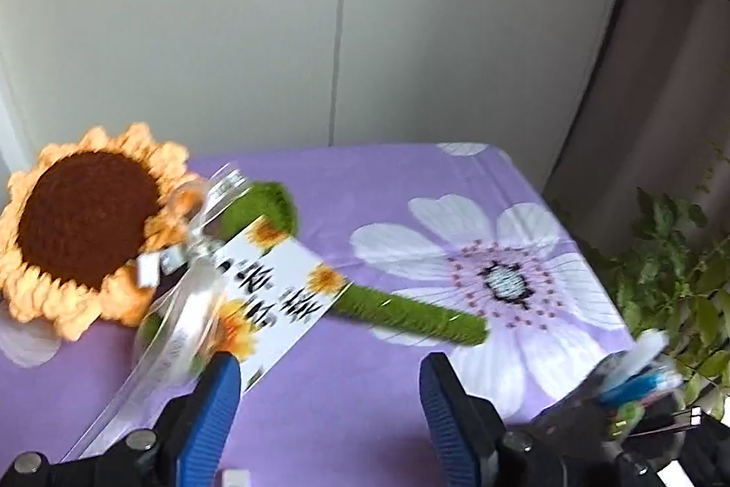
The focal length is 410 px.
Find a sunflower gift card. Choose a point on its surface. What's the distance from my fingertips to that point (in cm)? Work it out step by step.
Where the fingertips would meet: at (334, 364), depth ~ 13.1 cm
Sunflower gift card: at (279, 287), depth ~ 27.7 cm
Forward = object depth - fingertip depth = 27.7 - 13.1 = 14.6 cm
Right of the fingertips ~ -3.8 cm
Down from the fingertips ~ -1.5 cm
Total distance = sqrt(forward**2 + right**2 + down**2) = sqrt(14.6**2 + (-3.8)**2 + (-1.5)**2) = 15.2 cm
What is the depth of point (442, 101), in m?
0.660
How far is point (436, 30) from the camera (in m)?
0.554
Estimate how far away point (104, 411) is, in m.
0.226
